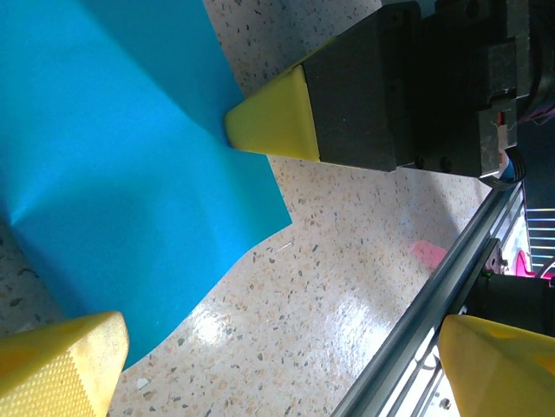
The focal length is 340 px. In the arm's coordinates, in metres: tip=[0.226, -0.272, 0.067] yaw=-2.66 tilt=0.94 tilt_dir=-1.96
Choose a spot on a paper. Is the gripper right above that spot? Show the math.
Paper: pixel (132, 206)
Going straight down, the gripper lands at: (180, 302)
Offset right in the image: about -0.020 m
Offset up in the image: about 0.037 m
Image right, in the arm's axes = (cos(yaw), sin(yaw)) = (cos(-2.66), sin(-2.66)) = (-0.886, -0.463)
Image up, in the arm's axes = (-sin(yaw), cos(yaw)) = (0.463, -0.886)
Move = offset right * image right + offset up * image up = -0.020 * (-0.886, -0.463) + 0.037 * (0.463, -0.886) = (0.035, -0.024) m
Goal = tip + move = (0.226, -0.272) + (0.035, -0.024) = (0.261, -0.296) m
Distance to move = sqrt(0.035^2 + (-0.024)^2) = 0.042 m
Lined up (within 0.02 m)? 0.042 >= 0.02, so no
